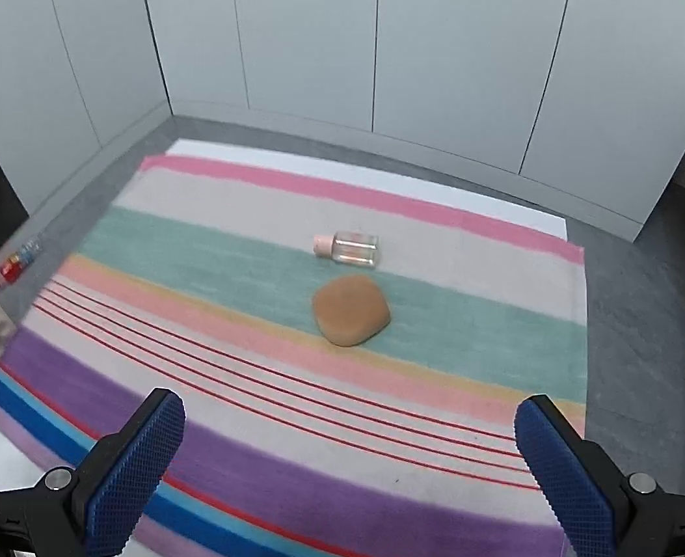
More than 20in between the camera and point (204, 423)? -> No
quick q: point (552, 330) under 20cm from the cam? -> No
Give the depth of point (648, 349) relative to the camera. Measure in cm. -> 80.6cm
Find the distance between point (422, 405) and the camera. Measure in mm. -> 298mm
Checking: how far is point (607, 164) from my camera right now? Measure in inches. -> 35.7in
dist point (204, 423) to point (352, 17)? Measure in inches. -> 41.3in
